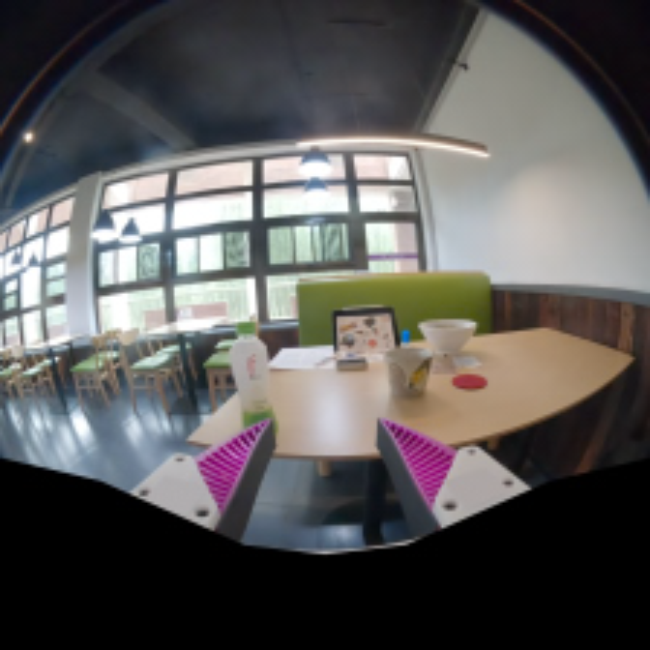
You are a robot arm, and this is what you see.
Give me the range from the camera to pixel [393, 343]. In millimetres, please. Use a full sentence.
Along the camera's viewing axis, pixel [393, 343] is 876 millimetres out.
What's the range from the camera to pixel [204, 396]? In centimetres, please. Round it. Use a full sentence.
Pixel [204, 396] has a depth from the camera of 244 centimetres.
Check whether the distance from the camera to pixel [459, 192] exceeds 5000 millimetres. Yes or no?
No
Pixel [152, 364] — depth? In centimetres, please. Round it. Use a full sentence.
Along the camera's viewing axis, pixel [152, 364] is 174 centimetres out.
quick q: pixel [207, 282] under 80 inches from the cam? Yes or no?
No
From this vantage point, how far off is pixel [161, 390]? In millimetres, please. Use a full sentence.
Measured from the camera, pixel [161, 390] is 1970 millimetres away.
